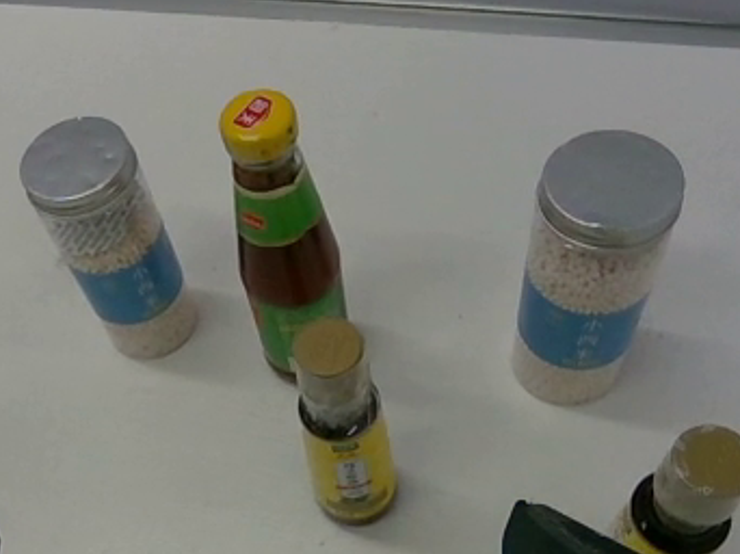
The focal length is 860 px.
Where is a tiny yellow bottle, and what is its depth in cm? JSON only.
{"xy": [340, 401], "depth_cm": 34.8}
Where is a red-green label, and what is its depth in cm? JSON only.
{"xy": [273, 219], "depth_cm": 38.7}
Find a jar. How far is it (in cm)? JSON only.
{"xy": [609, 198], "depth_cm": 35.2}
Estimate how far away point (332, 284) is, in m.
0.439
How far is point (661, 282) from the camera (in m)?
0.495
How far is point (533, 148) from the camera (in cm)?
56.1
